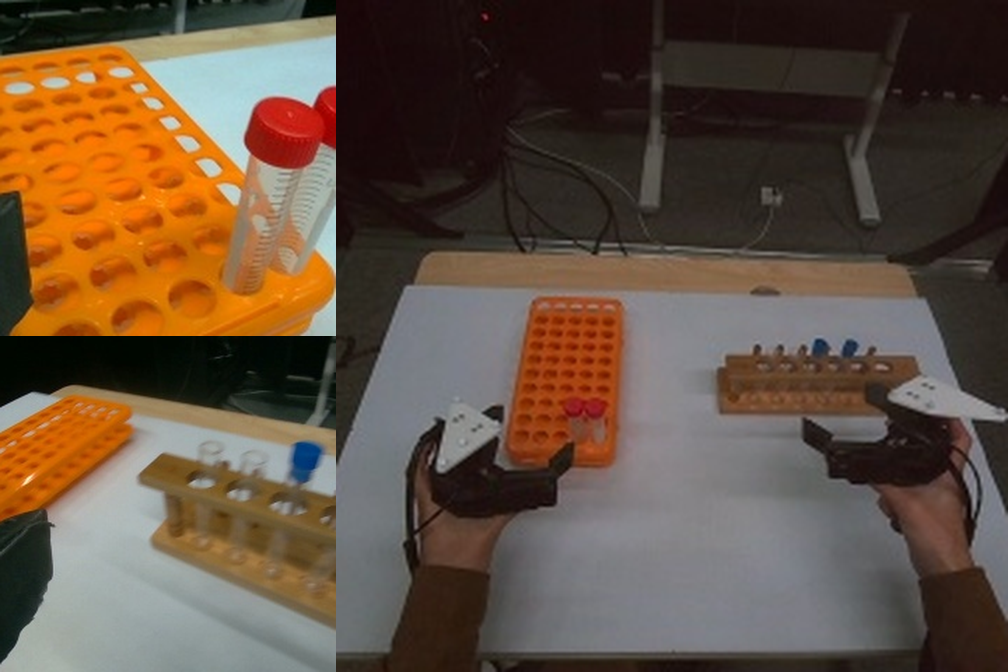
less depth (the surface at (253, 320) vs the rack at (74, 201)):
the surface at (253, 320)
viewer distance to the surface at (62, 142):
23 centimetres
viewer distance to the surface at (100, 261):
17 centimetres
the surface at (247, 144) camera distance:
12 centimetres
3D dist the surface at (283, 235) to the rack at (74, 201):
10 centimetres
